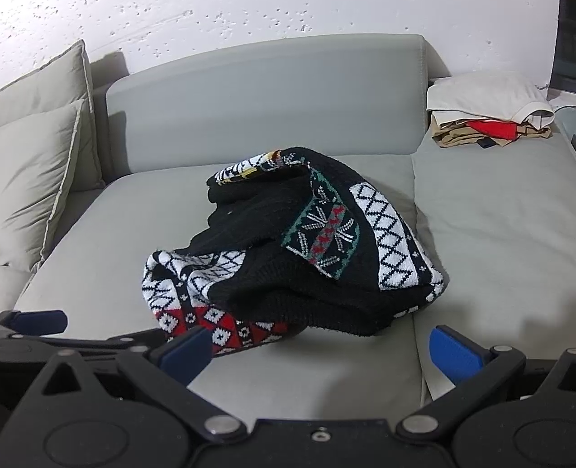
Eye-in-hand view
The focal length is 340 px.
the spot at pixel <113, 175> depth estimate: 95.8 centimeters
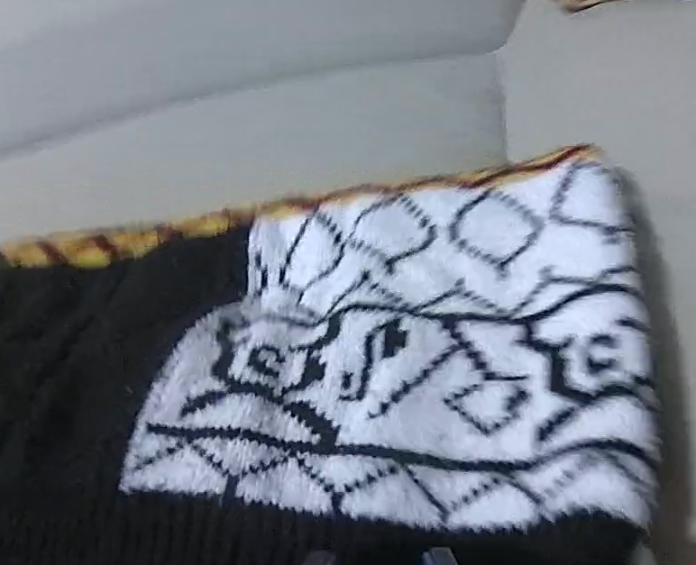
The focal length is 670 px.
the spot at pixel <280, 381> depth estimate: 22.5 centimeters
